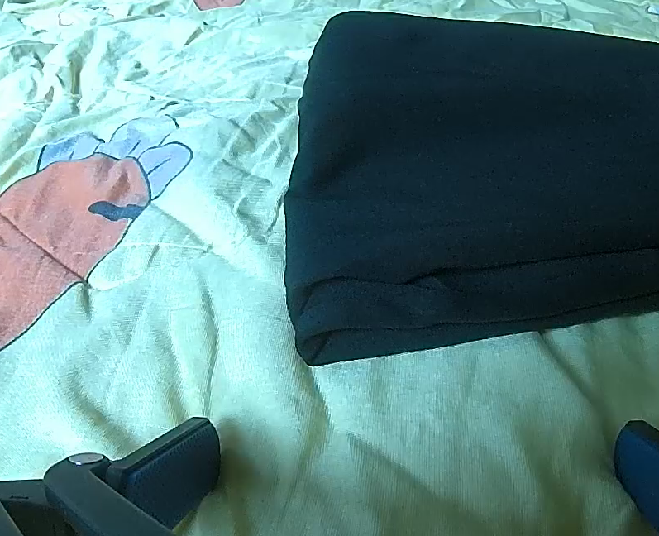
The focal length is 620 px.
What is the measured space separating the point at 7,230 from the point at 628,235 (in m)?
0.241

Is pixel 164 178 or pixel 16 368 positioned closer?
pixel 16 368

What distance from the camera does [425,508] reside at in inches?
5.29

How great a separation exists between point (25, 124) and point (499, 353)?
303 mm

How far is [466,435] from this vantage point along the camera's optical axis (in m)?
0.147

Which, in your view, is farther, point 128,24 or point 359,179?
point 128,24

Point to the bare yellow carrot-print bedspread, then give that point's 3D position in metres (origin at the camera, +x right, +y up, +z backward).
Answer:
(19, 125), at (-0.187, 0.084, -0.333)

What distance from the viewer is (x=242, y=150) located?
273 millimetres

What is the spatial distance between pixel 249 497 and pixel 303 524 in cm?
1.5

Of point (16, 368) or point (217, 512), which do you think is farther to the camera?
point (16, 368)

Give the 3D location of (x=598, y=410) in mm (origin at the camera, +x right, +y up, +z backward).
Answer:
(69, -37, -148)

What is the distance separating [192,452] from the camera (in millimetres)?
132

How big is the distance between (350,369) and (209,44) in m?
0.328

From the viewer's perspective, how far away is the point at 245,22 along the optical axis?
0.459 meters

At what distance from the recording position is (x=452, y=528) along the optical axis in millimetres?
129

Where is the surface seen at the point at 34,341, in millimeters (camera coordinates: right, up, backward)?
(-99, -23, -189)

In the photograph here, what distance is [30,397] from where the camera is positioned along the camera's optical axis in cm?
17.0

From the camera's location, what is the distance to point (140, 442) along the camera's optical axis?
15.6cm
